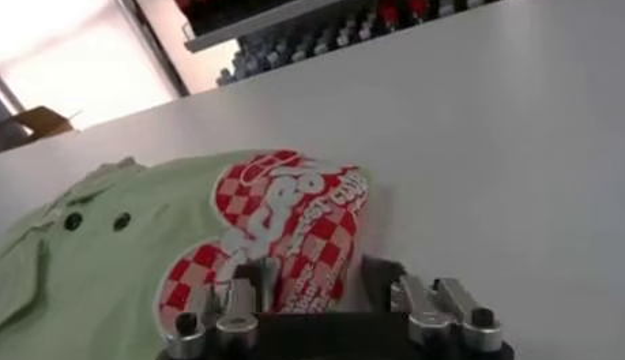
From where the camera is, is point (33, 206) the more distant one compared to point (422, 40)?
yes

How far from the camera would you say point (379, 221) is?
25.8 cm

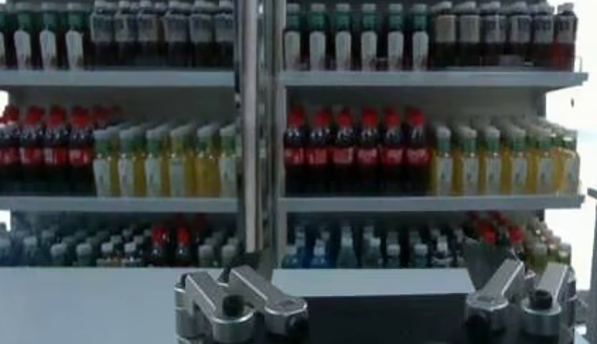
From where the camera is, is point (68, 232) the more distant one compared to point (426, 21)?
yes

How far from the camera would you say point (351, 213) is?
157.9 cm

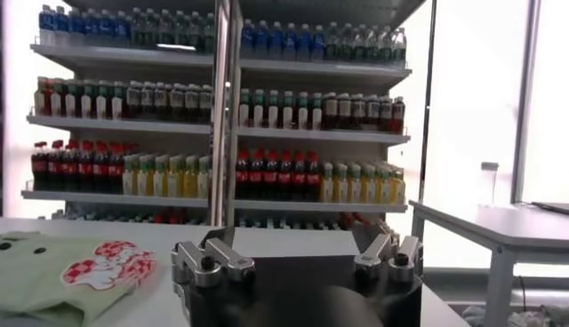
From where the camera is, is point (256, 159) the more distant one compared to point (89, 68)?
no

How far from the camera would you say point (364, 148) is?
182.1 cm

